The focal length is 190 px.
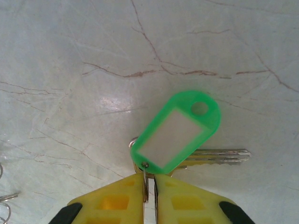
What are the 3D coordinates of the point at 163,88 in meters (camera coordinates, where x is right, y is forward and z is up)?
(0.006, 0.075, 0.009)

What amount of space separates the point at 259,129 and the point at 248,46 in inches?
1.30

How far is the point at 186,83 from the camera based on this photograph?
7.2 centimetres

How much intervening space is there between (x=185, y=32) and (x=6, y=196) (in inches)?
7.01

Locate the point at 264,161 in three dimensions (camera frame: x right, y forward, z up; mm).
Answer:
(49, 80, -21)

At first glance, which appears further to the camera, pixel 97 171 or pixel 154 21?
pixel 97 171

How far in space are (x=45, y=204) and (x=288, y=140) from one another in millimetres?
160

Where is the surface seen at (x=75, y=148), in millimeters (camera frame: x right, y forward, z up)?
(-41, 102, -20)

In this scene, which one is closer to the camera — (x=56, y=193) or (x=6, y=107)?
(x=6, y=107)

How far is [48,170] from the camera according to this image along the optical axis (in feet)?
0.385

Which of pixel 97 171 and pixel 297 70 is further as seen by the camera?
pixel 97 171

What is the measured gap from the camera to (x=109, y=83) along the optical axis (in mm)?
79

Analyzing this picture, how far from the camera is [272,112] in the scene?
2.74 inches

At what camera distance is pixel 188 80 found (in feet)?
0.233

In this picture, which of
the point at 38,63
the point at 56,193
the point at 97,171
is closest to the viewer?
the point at 38,63

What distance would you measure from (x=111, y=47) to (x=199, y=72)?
35 mm

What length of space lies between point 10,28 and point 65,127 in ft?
0.162

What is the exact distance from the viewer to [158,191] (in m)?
0.072

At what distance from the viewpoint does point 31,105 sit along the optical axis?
0.309 feet

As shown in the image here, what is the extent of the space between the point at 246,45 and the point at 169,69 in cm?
2.7

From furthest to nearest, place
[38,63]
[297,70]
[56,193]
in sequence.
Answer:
[56,193], [38,63], [297,70]

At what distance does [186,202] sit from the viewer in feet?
0.235

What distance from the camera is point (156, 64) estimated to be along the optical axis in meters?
0.071
